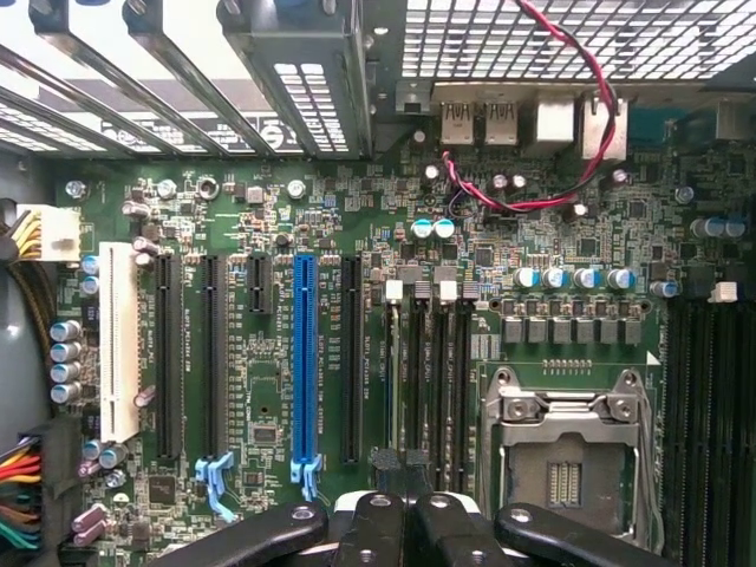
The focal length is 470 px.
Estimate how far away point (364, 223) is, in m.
0.211
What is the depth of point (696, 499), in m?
0.208
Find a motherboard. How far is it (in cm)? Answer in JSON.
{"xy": [292, 319], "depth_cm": 21.2}
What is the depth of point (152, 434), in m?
0.216
